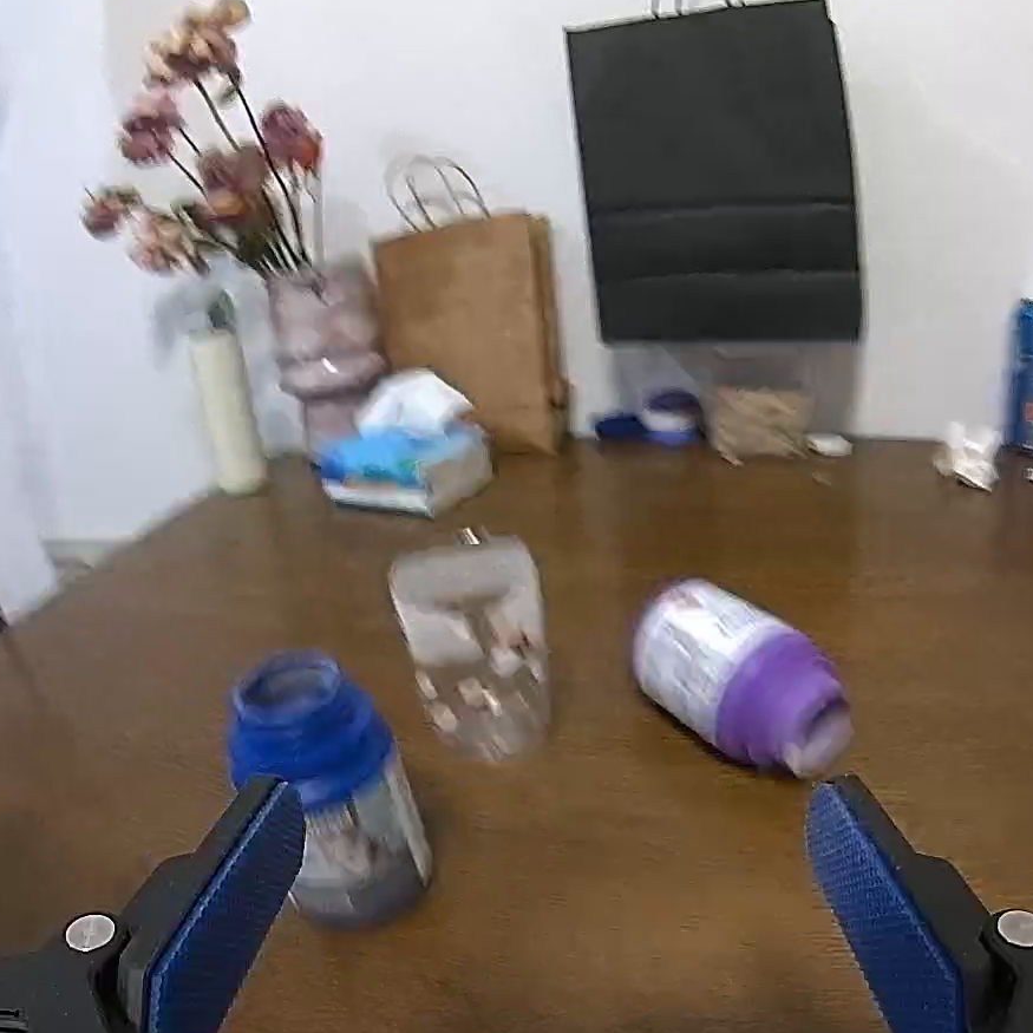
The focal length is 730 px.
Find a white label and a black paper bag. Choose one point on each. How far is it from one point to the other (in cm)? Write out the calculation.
White label: at (694, 639), depth: about 30.9 cm
Black paper bag: at (714, 123), depth: about 53.2 cm
Gap across the image: about 43.0 cm
Depth gap = 53.2 - 30.9 = 22.3 cm
Straight-line distance = sqrt(gap across the image^2 + depth gap^2) = sqrt(43.0^2 + 22.3^2) = 48.4 cm
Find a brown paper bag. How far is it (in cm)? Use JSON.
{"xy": [464, 288], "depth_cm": 73.9}
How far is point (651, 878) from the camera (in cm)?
26.3
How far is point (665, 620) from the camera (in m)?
0.325
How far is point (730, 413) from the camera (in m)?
0.683
